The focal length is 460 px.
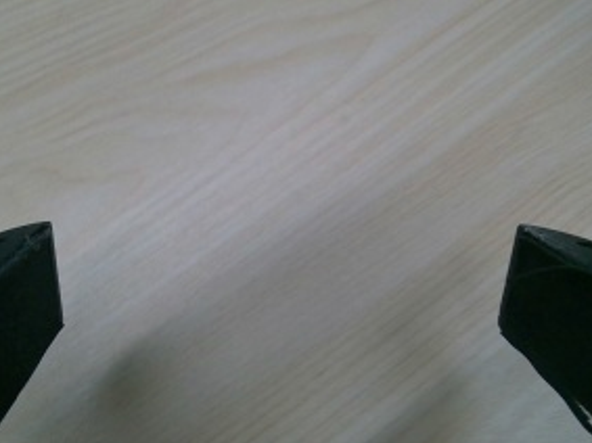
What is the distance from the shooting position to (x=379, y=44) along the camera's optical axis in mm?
164

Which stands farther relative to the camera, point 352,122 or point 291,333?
point 352,122

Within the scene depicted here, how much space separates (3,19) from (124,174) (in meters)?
0.094

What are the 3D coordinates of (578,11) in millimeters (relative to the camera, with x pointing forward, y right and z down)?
(178, 102, -77)

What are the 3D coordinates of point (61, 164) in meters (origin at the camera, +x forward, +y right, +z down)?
(0.132, -0.072, -0.018)

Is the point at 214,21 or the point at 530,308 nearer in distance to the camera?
the point at 530,308

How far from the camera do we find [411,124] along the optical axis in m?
0.148

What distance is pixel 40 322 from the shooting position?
7.3 cm

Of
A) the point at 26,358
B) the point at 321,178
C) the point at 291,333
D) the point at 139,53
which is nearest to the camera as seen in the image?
the point at 26,358

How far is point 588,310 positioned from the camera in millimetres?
74

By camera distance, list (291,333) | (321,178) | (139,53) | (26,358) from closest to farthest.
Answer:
(26,358), (291,333), (321,178), (139,53)

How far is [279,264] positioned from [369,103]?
0.210 feet

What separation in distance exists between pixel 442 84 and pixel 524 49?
3.5 centimetres

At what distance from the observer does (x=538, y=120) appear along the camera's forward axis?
152mm

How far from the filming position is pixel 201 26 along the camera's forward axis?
0.164 metres

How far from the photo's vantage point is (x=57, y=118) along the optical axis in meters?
0.140

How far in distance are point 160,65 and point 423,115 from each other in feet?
0.295

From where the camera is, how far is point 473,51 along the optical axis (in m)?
0.165

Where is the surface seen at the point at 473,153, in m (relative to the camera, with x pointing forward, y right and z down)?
(0.144, 0.053, -0.021)

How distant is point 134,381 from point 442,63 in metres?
0.140

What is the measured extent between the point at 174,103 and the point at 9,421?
0.102 m

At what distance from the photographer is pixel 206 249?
4.81 inches

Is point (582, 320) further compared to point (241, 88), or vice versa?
point (241, 88)
